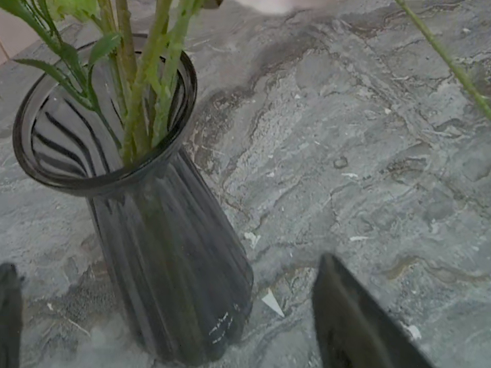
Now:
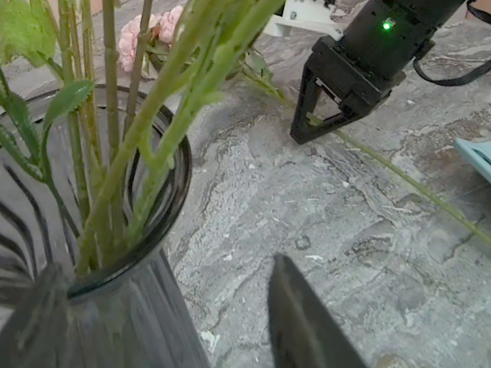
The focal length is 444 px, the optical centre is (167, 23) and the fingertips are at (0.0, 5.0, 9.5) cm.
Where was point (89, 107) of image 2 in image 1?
[123, 52]
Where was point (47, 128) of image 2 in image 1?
[91, 70]
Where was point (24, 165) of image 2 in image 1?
[77, 98]
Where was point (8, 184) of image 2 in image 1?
[68, 112]
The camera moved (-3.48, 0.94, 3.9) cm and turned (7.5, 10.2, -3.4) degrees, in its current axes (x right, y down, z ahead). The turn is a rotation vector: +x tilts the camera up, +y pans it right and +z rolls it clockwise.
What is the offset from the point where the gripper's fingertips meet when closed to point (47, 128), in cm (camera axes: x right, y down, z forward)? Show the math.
Same point in image 1: (91, 70)
Lens distortion: small
With the camera's turn undone = (91, 70) rotated by (-7.5, -10.2, 3.4) degrees = (-1, 126)
Parallax in x = -1 − 47 = -48 px
Pixels from centre = -1 − 167 = -168 px
Depth = (focal length × move right − pixels from centre × move ahead) / parallax = (444 × (-3.48) − (-168) × 3.9) / (-48) = (-1545.12 − (-655.2)) / (-48) = -889.92 / (-48) = 18.5 cm
Right of the camera ≈ -5.0 cm
Down from the camera ≈ 4.1 cm
From the fingertips = (right, down, depth) − fingertips = (-5.0, 4.1, 18.5) − (0.0, 5.0, 9.5) = (-5.0, -0.9, 9.0) cm
Between the fingers? no
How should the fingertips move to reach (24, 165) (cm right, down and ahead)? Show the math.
Same point in image 1: (77, 98)
Lens distortion: small
With the camera's turn undone = (77, 98) rotated by (-7.5, -10.2, 3.4) degrees = (-20, 157)
Parallax in x = -20 − 24 = -44 px
Pixels from centre = -20 − 167 = -187 px
Depth = (focal length × move right − pixels from centre × move ahead) / parallax = (444 × (-3.48) − (-187) × 3.9) / (-44) = (-1545.12 − (-729.3)) / (-44) = -815.82 / (-44) = 18.5 cm
Right of the camera ≈ -5.9 cm
Down from the camera ≈ 5.5 cm
From the fingertips = (right, down, depth) − fingertips = (-5.9, 5.5, 18.5) − (0.0, 5.0, 9.5) = (-5.9, 0.5, 9.0) cm
Between the fingers? no
